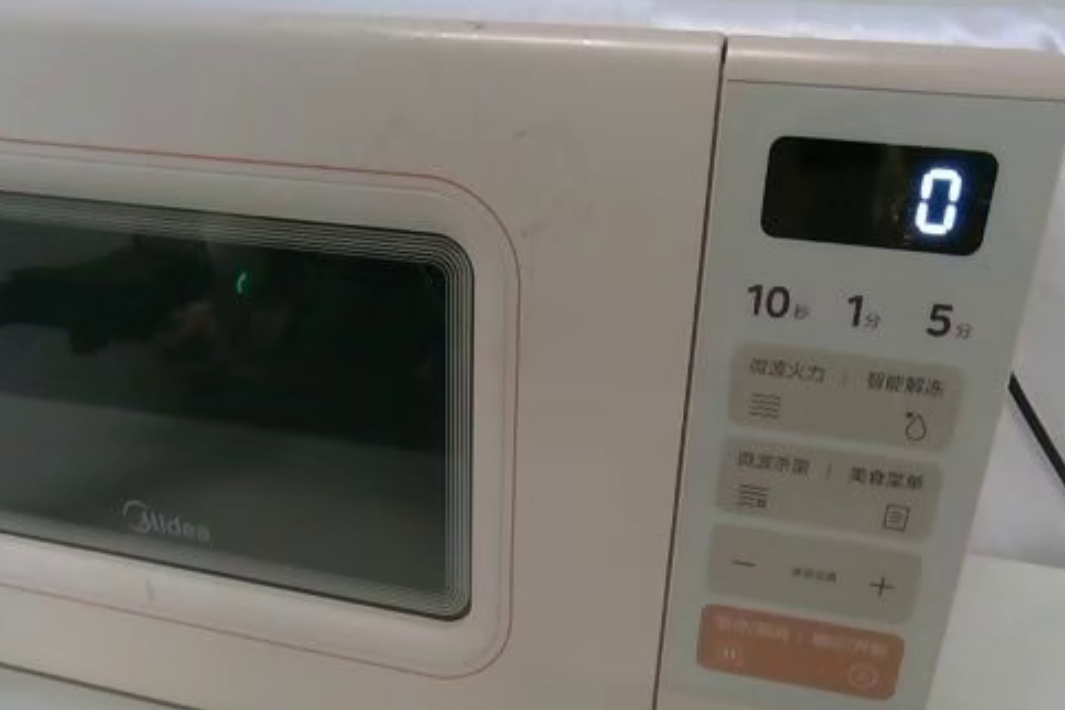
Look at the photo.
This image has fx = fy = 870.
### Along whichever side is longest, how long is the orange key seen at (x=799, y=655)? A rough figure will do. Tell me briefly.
Approximately 2 inches.

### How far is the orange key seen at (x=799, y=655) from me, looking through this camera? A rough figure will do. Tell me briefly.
Maybe 10 inches.

